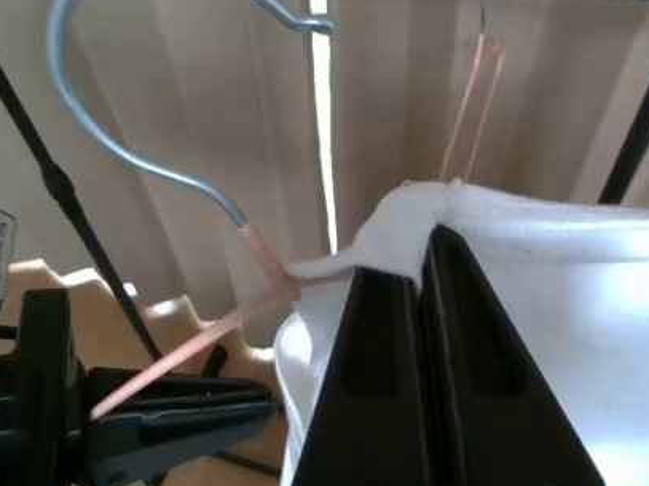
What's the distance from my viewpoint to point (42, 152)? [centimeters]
Approximately 107.8 cm

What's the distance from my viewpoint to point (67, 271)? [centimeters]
Approximately 160.1 cm

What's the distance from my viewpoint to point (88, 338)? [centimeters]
Approximately 158.4 cm

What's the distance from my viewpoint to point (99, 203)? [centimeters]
Approximately 125.6 cm

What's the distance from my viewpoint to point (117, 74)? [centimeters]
Approximately 91.1 cm

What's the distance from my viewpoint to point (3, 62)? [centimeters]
Approximately 98.6 cm

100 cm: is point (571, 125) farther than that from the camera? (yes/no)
No

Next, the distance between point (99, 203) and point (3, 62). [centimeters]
Approximately 36.1 cm

